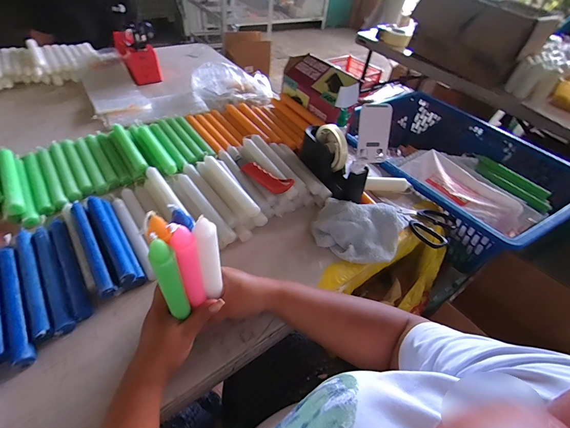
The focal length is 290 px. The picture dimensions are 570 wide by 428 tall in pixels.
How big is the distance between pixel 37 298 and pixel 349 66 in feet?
7.39

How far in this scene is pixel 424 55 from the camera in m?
1.45

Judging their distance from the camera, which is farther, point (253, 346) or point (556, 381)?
point (253, 346)

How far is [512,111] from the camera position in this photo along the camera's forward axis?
1.20m

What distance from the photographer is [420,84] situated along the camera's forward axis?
1.68 meters

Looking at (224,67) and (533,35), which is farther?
(533,35)

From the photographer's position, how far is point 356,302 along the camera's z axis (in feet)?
1.37

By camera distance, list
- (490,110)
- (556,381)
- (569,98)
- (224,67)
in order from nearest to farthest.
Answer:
(556,381) < (224,67) < (569,98) < (490,110)

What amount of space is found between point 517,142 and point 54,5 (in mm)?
1850

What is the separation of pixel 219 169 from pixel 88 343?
355 mm

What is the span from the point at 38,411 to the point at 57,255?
0.21 m

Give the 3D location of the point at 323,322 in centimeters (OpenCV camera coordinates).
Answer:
(5.2, 14.5, 39.3)

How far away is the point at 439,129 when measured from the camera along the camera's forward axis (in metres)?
1.04

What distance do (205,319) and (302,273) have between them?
197 mm

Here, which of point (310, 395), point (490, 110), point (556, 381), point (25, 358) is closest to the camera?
point (556, 381)

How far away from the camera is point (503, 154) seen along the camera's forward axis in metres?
0.86

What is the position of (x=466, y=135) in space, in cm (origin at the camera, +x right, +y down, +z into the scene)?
(59.4, -25.7, 95.8)

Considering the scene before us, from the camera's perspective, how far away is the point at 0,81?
82.8 cm

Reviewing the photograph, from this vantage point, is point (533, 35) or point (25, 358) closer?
point (25, 358)

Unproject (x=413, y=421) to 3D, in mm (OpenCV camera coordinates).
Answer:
(99, 159, 224)

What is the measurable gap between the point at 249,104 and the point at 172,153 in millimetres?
283

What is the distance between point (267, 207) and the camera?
554mm

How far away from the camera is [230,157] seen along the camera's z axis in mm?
639
